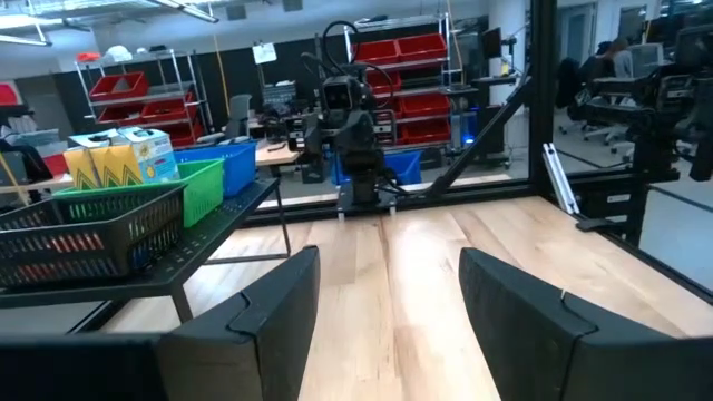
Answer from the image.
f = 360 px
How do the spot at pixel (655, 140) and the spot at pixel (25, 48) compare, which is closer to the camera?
the spot at pixel (655, 140)

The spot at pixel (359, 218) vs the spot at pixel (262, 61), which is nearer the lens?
the spot at pixel (359, 218)

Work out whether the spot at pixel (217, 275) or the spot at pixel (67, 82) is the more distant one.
the spot at pixel (67, 82)

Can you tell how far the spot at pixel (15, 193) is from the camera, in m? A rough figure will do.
2.2 m

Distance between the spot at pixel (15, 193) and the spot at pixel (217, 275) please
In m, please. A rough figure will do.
2.4 m

